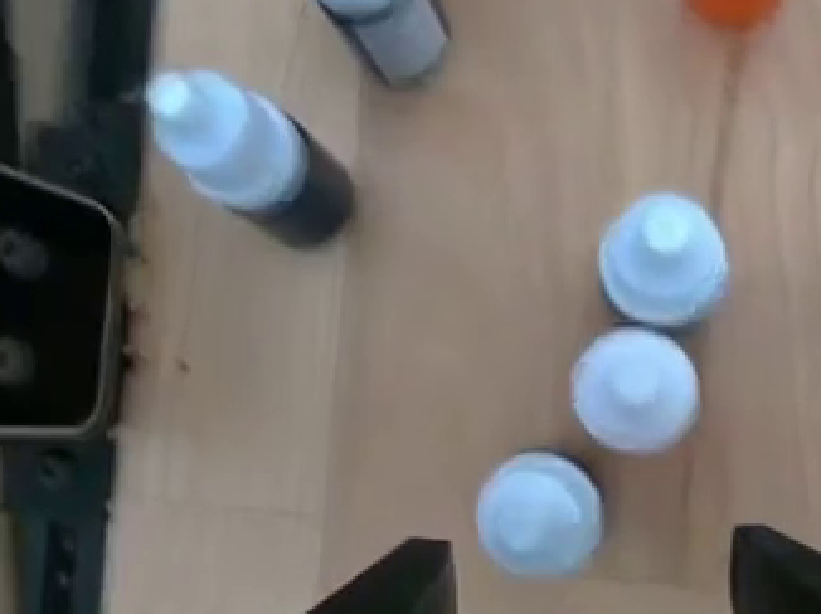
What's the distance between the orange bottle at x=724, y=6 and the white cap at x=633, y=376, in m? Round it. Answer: I get 0.07 meters.
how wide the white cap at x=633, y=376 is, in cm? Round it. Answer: Somewhere near 2 centimeters.
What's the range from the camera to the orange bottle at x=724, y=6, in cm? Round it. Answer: It's about 14 centimeters away.
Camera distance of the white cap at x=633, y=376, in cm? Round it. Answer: The depth is 11 centimeters.
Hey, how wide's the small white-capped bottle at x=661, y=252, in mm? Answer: Probably around 17 millimeters.
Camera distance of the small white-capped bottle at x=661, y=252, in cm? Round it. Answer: I'd estimate 11 centimeters.
